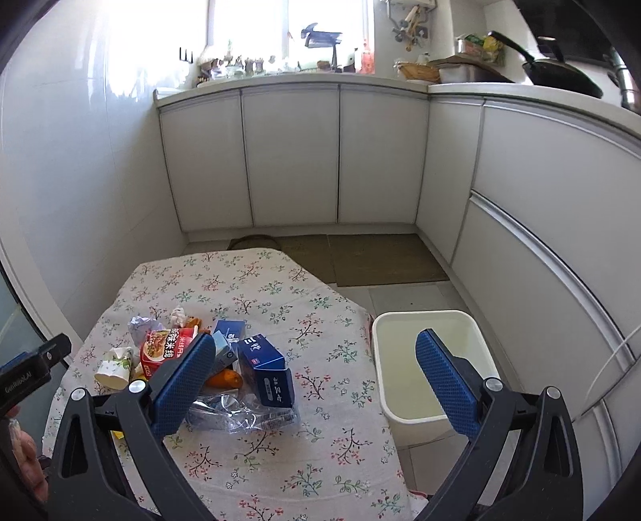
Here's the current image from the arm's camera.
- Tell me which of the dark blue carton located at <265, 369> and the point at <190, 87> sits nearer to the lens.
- It's the dark blue carton located at <265, 369>.
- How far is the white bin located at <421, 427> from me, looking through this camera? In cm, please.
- Looks like 28.4 cm.
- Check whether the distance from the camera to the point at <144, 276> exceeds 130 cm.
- No.
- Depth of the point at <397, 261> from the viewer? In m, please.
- That's 1.057 m.
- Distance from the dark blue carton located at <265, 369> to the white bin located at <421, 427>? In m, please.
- Just about 0.249 m.
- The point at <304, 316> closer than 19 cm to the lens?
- No.
